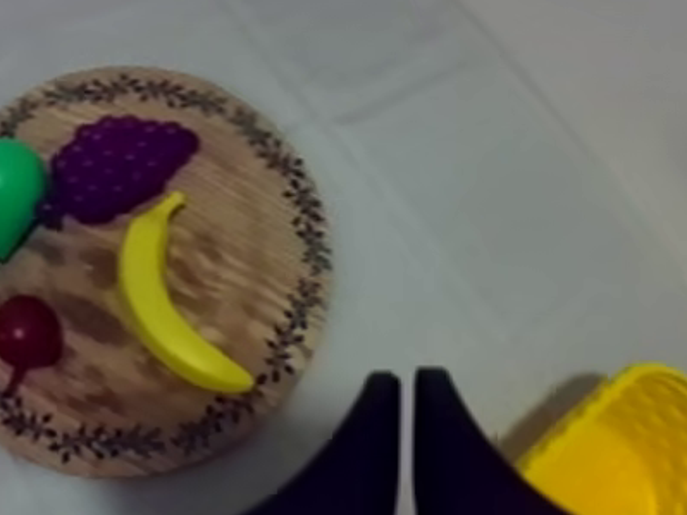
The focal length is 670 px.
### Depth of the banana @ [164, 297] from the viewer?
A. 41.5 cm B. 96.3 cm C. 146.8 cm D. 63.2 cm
A

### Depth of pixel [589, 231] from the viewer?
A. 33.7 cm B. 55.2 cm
B

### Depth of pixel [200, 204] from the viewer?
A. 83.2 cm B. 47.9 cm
B

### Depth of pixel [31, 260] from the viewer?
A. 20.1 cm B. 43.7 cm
B

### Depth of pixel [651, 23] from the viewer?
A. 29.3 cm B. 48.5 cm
B

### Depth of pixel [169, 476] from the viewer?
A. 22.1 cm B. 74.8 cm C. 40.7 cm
C

